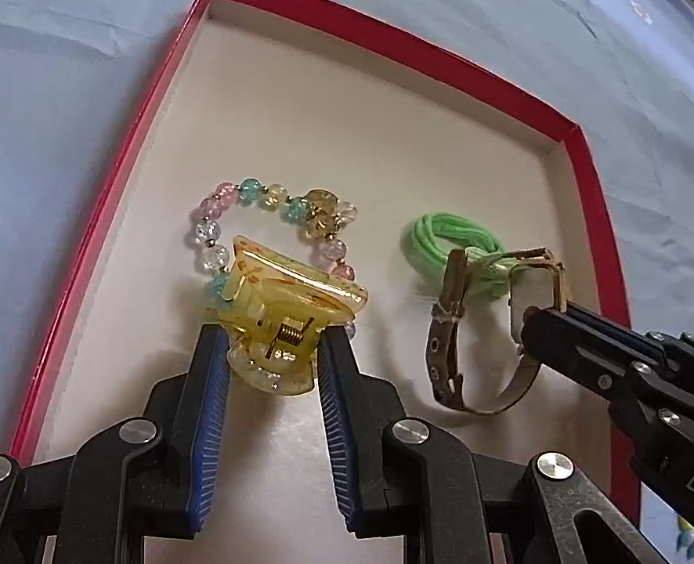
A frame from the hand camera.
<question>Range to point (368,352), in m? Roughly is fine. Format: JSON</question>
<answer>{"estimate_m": 0.16}</answer>
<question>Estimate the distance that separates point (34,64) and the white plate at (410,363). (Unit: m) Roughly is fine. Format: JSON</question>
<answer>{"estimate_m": null}</answer>
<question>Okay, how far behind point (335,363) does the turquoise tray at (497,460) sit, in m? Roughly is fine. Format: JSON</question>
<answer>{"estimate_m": null}</answer>
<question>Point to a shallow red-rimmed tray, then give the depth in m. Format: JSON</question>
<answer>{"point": [596, 189], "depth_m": 0.23}</answer>
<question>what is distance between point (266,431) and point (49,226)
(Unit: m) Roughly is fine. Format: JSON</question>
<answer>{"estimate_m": 0.09}</answer>
